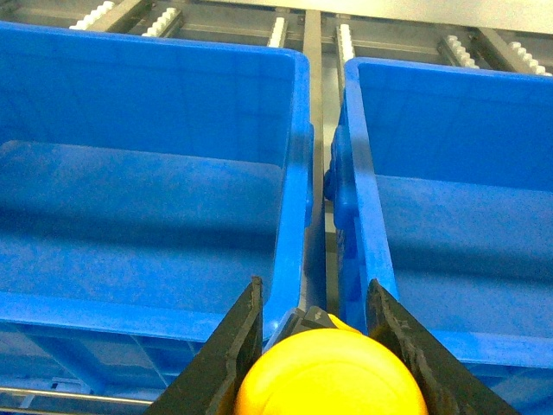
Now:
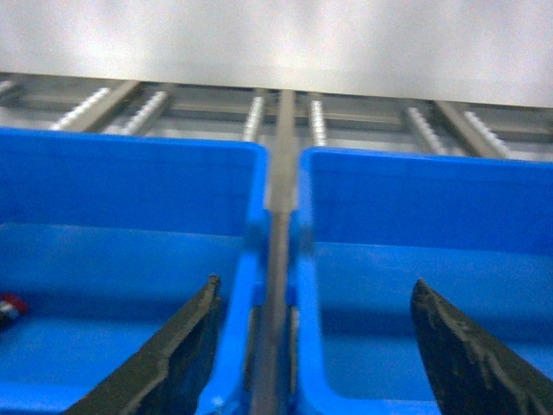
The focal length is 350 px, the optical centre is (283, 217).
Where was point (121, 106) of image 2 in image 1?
[128, 24]
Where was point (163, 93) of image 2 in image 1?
[174, 10]
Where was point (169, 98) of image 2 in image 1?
[181, 17]
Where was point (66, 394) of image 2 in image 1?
[98, 309]
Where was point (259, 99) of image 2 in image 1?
[281, 20]
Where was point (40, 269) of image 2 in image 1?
[51, 190]
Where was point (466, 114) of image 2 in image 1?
[511, 44]
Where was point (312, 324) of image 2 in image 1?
[380, 245]
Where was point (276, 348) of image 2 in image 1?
[310, 280]
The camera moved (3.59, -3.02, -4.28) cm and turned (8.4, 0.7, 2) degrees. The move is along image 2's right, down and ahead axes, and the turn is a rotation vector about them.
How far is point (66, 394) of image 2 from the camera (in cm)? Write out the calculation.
Match in image 1: (98, 309)
Lens distortion: small
With the camera's turn undone = (98, 309) rotated by (-8.4, -0.7, -2) degrees = (87, 374)
Shift in x = 87 - 66 = 21 px
Pixels from centre = 87 - 283 = -196 px
Depth = (focal length * move right - pixels from centre * move ahead) / shift = (350 * 3.59 - (-196) * (-4.28)) / 21 = (1256.5 - 838.88) / 21 = 417.62 / 21 = 19.9 cm
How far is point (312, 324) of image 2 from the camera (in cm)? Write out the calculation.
Match in image 1: (380, 245)
Lens distortion: small
With the camera's turn undone = (380, 245) rotated by (-8.4, -0.7, -2) degrees = (379, 294)
Shift in x = 379 - 312 = 67 px
Pixels from centre = 379 - 283 = 96 px
Depth = (focal length * move right - pixels from centre * move ahead) / shift = (350 * 3.59 - 96 * (-4.28)) / 67 = (1256.5 - (-410.88)) / 67 = 1667.38 / 67 = 24.9 cm
